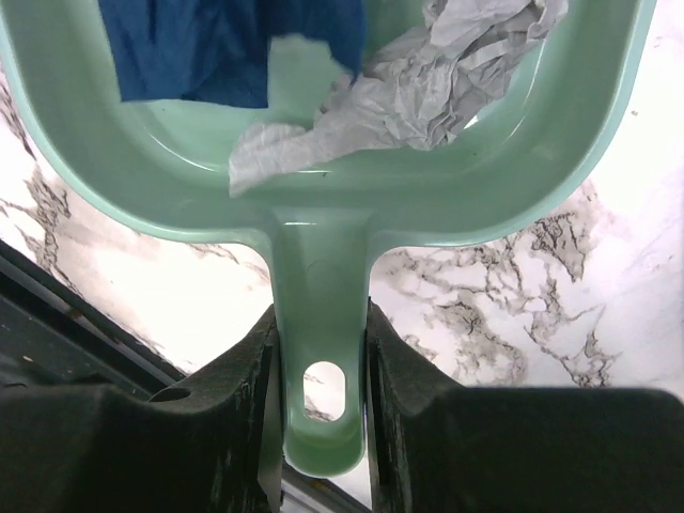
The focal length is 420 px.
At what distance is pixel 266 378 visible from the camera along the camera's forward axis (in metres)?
0.090

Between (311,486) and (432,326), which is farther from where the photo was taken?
(311,486)

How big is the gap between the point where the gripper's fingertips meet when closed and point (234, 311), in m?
0.071

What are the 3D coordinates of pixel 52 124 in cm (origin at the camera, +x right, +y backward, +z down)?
(-7.0, -10.0, -3.2)

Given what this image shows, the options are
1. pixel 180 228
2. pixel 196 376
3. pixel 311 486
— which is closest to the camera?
pixel 196 376

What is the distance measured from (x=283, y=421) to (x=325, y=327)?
0.092 feet

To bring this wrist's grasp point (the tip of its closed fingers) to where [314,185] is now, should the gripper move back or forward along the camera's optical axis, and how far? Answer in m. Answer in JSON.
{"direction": "back", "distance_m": 0.022}

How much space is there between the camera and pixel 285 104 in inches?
4.88

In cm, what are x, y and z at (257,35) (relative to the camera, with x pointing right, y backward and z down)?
(-2.2, -10.6, -5.7)

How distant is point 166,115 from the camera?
0.124 meters

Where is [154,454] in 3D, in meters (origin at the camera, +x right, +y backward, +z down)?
(-0.020, -0.044, 0.021)

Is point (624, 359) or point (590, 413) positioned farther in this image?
point (624, 359)

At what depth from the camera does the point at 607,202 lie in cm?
15.6

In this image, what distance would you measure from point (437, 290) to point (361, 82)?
0.103 metres

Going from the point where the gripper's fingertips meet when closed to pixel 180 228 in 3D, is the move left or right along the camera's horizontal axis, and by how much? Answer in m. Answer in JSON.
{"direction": "left", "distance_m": 0.036}

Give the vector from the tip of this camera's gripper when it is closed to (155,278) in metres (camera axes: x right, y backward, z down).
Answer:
(-0.079, -0.040, -0.011)

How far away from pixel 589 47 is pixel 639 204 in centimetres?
8.3

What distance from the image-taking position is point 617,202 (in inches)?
6.15

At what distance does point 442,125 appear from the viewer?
0.116 metres

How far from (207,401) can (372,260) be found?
0.182ft

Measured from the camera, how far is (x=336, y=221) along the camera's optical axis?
0.110 metres

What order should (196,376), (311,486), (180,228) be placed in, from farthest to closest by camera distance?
(311,486), (180,228), (196,376)

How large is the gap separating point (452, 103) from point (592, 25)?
36 millimetres

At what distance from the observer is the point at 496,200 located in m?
0.112

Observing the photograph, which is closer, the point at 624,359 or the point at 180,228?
the point at 180,228

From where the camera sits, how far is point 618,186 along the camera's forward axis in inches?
5.97

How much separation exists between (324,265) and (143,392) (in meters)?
0.201
